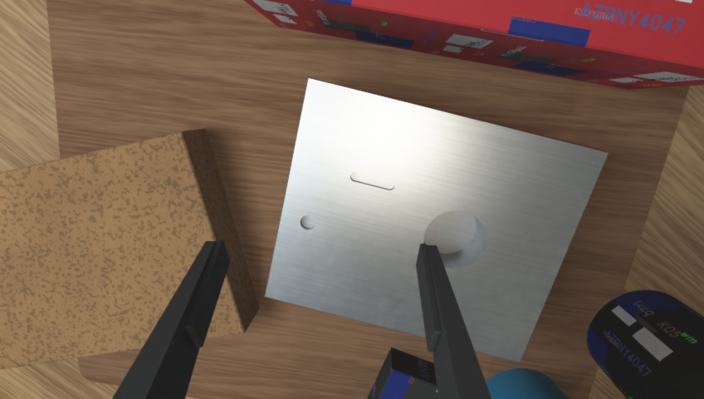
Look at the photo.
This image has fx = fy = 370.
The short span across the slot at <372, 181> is 5mm.
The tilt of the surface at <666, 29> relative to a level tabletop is 0 degrees.
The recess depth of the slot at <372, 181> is 3mm.
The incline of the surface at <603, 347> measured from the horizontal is 90 degrees.
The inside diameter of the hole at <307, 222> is 8mm.
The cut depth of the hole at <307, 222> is 3mm.
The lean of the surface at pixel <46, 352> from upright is 90 degrees.
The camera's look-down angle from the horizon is 75 degrees.
